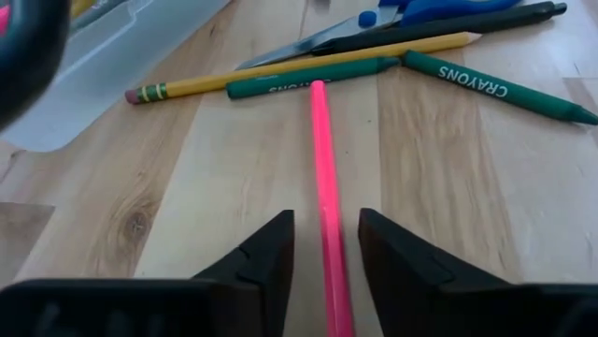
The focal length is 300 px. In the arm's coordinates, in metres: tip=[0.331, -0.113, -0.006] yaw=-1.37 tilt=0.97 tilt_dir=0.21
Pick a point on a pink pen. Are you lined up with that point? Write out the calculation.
Pink pen: at (323, 160)
Where the gripper would land, going straight down: (329, 225)
Offset right in the image ≈ -0.001 m
Offset up in the image ≈ 0.029 m
Image right, in the arm's axes = (cos(yaw), sin(yaw)) = (cos(-1.37), sin(-1.37)) = (0.199, -0.980)
Image up, in the arm's axes = (-sin(yaw), cos(yaw)) = (0.980, 0.199)
Move = offset right × image right + offset up × image up = -0.001 × (0.199, -0.980) + 0.029 × (0.980, 0.199) = (0.028, 0.007) m
Target = tip + move = (0.331, -0.113) + (0.028, 0.007) = (0.359, -0.106) m
Length of the move = √(0.028² + 0.007²) = 0.029 m
Lined up (within 0.02 m)? 0.029 ≥ 0.02, so no
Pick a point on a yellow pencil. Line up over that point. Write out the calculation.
Yellow pencil: at (288, 67)
Where the gripper would land, going straight down: (329, 225)
Offset right in the image ≈ -0.016 m
Offset up in the image ≈ 0.085 m
Image right, in the arm's axes = (cos(yaw), sin(yaw)) = (cos(-1.37), sin(-1.37)) = (0.199, -0.980)
Image up, in the arm's axes = (-sin(yaw), cos(yaw)) = (0.980, 0.199)
Move = offset right × image right + offset up × image up = -0.016 × (0.199, -0.980) + 0.085 × (0.980, 0.199) = (0.080, 0.033) m
Target = tip + move = (0.331, -0.113) + (0.080, 0.033) = (0.411, -0.080) m
Length of the move = √(0.080² + 0.033²) = 0.087 m
Lined up already (within 0.02 m)? 0.087 ≥ 0.02, so no
